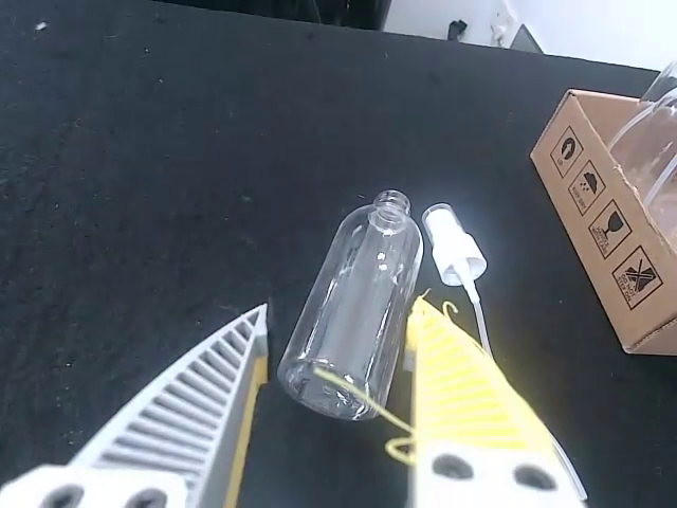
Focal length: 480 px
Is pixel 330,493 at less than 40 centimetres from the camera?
Yes.
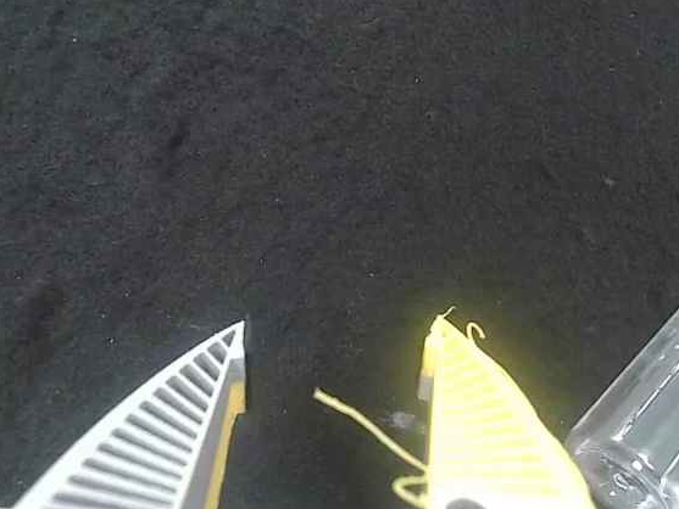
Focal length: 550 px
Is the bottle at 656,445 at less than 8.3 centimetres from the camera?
No.
